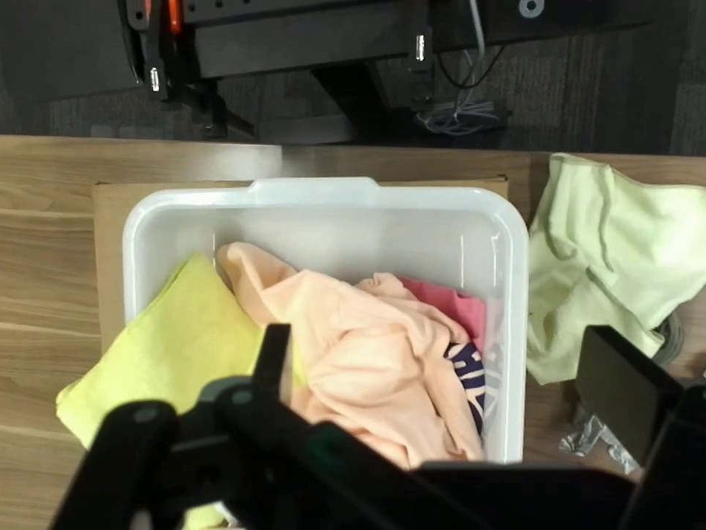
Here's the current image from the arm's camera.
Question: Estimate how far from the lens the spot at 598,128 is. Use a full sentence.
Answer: The distance between the lens and the spot at 598,128 is 1.342 m.

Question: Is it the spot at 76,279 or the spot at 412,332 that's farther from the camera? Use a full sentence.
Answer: Between the spot at 76,279 and the spot at 412,332, the object deeper in the scene is the spot at 76,279.

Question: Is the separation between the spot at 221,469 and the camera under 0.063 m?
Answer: Nope

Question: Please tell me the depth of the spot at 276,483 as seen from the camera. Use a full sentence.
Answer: The spot at 276,483 sits 0.096 m from the camera.

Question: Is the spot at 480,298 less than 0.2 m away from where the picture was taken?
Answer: Nope

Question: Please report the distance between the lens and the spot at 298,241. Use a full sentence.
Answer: Along the camera's viewing axis, the spot at 298,241 is 0.442 m out.

